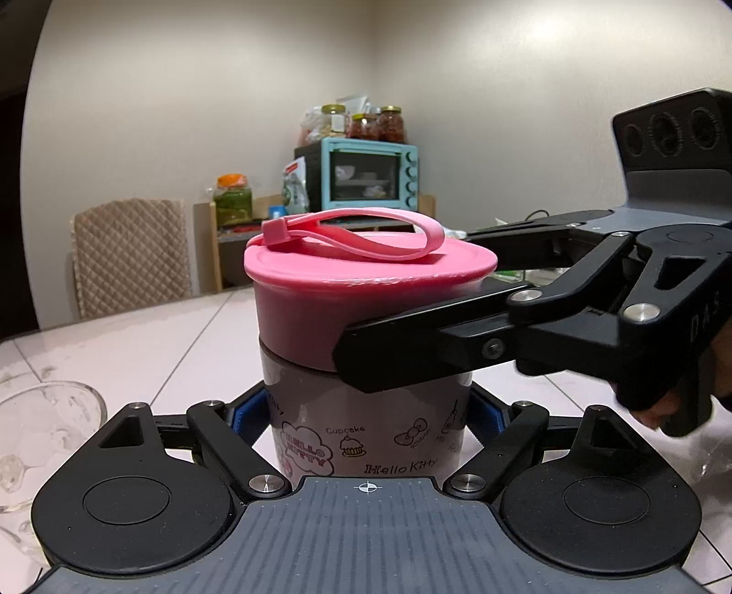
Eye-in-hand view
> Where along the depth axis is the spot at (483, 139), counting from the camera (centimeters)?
It's about 105.6 centimeters away.
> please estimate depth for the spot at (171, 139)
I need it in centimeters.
Approximately 97.1 centimeters.
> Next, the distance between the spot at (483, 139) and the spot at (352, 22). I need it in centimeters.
It's about 91.9 centimeters.
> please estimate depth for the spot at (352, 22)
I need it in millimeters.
Its depth is about 1230 millimeters.
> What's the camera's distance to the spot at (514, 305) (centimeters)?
I'd estimate 7.1 centimeters.
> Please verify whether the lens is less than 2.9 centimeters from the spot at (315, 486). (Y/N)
N.
